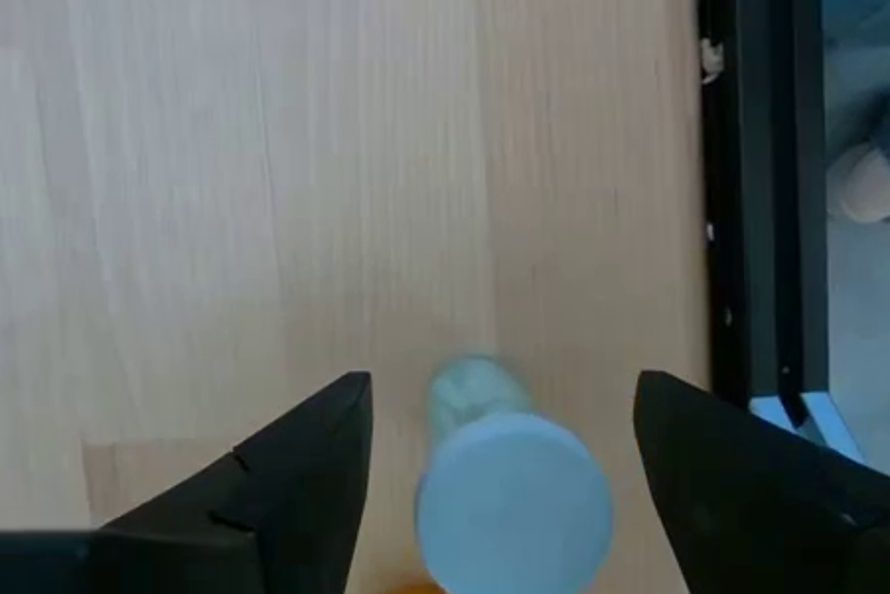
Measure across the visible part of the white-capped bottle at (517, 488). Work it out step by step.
Actual span ≈ 2.5 cm
Edge pixels: (421, 478), (609, 499)
Span in the image = √((609 - 421)² + (499 - 478)²) = 189 px
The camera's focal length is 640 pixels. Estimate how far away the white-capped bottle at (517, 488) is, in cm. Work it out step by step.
Depth = focal length × actual span / span in the image = 640 × 2.5 / 189 = 8.5 cm
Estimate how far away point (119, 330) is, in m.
0.140
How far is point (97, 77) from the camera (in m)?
0.136
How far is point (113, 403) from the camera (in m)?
0.141
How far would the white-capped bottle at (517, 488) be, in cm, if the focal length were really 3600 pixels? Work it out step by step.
Depth = focal length × actual span / span in the image = 3600 × 2.5 / 189 = 47.6 cm
